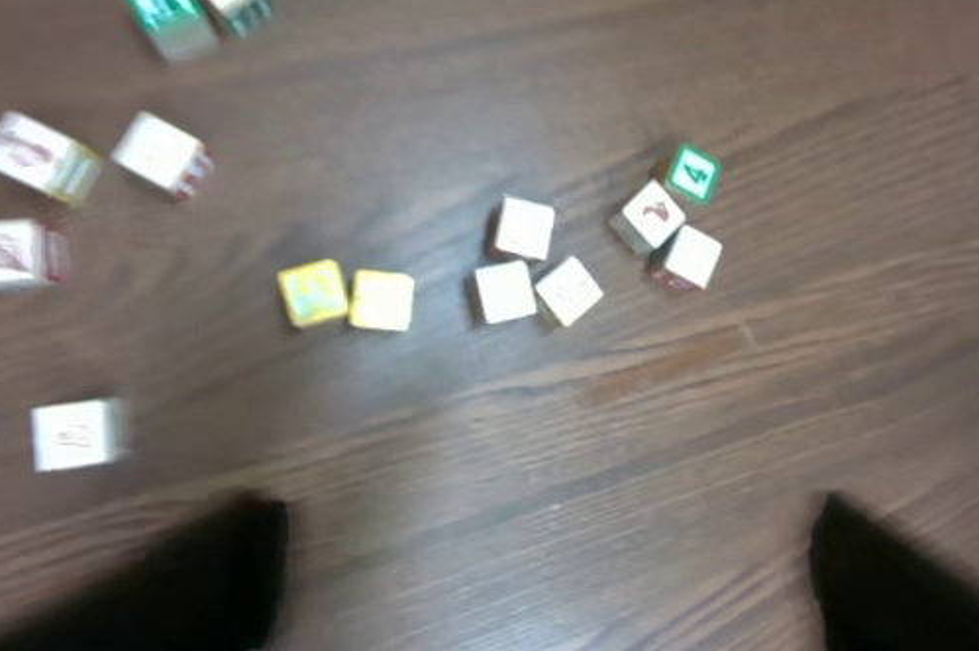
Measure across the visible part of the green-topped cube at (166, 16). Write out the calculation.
Real size ~ 3.1 cm
Opposite edges: (143, 30), (196, 1)
Size in the image = sqrt((196 - 143)**2 + (30 - 1)**2) = 60 px
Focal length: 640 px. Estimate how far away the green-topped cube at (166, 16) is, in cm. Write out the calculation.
Depth = focal length * real size / size in the image = 640 * 3.1 / 60 = 33.1 cm
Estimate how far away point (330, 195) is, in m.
0.370
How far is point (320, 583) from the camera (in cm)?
35.3
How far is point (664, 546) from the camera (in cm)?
40.4
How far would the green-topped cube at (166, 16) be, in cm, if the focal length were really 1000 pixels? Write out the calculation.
Depth = focal length * real size / size in the image = 1000 * 3.1 / 60 = 51.7 cm
